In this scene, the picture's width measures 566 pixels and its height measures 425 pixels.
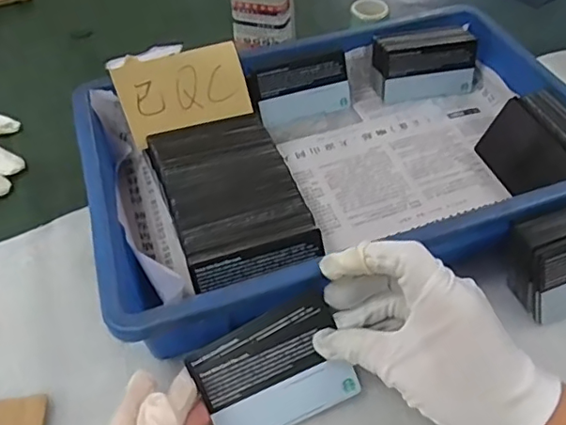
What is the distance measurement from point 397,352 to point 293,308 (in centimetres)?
6.9

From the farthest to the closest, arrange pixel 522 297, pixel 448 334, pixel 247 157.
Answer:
pixel 247 157, pixel 522 297, pixel 448 334

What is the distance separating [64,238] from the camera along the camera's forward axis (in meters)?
0.431

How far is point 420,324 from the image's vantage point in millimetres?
280

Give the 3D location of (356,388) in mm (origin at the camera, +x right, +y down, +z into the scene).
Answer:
(44, 105, 328)

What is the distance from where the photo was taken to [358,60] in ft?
1.682

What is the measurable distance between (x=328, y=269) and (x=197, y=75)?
0.194 m

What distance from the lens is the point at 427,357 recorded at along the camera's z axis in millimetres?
279

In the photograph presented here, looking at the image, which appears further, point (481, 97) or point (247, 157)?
point (481, 97)

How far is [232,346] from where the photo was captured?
0.321 meters

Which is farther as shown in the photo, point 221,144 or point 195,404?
point 221,144

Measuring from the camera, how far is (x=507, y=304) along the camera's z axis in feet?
1.202

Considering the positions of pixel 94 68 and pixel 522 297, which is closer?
pixel 522 297

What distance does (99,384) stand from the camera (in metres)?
0.353

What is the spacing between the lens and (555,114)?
16.30 inches

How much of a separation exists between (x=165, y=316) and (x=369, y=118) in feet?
0.914

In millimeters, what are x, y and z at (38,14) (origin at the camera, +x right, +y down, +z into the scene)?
(-281, -228, 674)

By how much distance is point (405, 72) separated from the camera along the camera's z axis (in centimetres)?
49.7

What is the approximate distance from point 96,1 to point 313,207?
1.355ft

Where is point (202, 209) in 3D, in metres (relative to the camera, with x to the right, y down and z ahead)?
(-0.053, -0.002, 0.379)

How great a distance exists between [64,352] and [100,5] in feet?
1.472

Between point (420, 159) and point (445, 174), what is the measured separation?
0.082ft

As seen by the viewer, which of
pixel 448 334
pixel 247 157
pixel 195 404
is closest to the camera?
pixel 448 334
